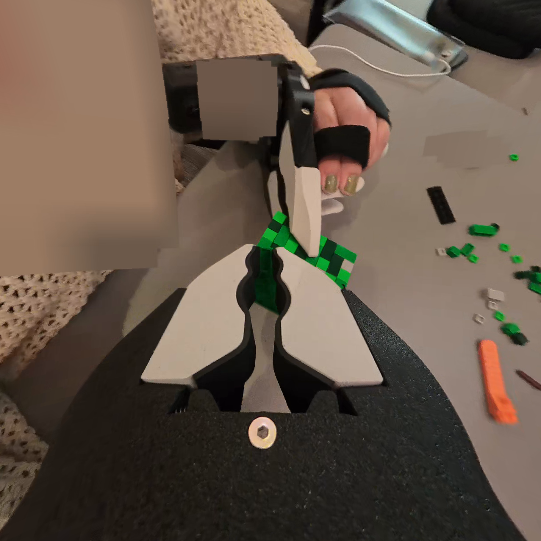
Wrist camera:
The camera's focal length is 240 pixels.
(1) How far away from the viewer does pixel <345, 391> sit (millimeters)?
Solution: The depth is 62mm.
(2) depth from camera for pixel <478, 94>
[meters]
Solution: 0.338m.
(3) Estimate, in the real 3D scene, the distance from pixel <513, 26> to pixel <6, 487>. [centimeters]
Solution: It's about 80.7cm.
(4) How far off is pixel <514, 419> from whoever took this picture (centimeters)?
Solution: Depth: 22.3cm.
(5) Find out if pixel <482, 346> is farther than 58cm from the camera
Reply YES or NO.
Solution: NO
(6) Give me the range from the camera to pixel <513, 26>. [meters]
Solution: Around 0.374m.
